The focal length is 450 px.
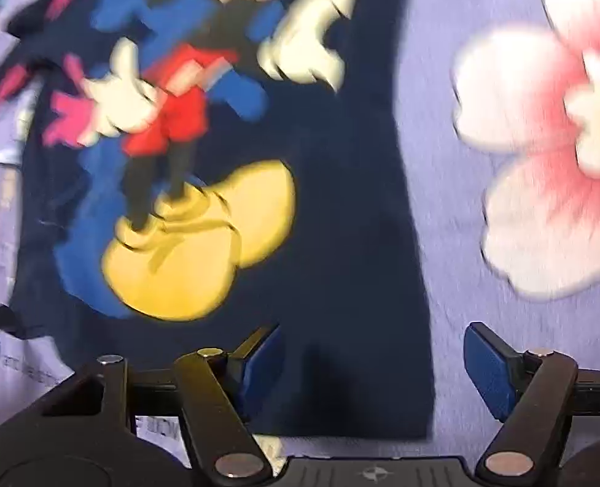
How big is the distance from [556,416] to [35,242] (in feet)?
1.27

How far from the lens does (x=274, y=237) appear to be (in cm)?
21.2

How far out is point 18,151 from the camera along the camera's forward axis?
15.76 inches

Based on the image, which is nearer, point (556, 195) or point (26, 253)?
point (556, 195)

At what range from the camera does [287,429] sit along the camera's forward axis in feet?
0.63

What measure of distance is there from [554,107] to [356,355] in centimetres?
12.7

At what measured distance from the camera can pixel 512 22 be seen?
166mm

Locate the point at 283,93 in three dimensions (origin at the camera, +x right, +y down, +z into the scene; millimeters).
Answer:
(-10, -74, 222)

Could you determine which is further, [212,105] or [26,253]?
[26,253]

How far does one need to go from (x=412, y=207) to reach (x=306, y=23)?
0.386 ft

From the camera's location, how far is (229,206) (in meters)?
0.23

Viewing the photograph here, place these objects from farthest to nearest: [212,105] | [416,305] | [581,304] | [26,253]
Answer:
[26,253] → [212,105] → [416,305] → [581,304]

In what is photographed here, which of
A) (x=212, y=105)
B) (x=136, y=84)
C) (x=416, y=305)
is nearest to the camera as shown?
(x=416, y=305)

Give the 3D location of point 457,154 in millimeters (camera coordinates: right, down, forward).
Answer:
(62, -35, 172)

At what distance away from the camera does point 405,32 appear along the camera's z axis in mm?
192

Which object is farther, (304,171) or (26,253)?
(26,253)

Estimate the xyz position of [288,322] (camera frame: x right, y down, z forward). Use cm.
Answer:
(-0.6, 3.5, 20.1)

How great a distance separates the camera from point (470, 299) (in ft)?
0.53

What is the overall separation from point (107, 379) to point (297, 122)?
15.9 cm

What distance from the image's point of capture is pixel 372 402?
0.17 meters

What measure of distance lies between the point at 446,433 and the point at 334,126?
14.0 cm

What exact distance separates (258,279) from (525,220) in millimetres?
120

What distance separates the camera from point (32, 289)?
339mm
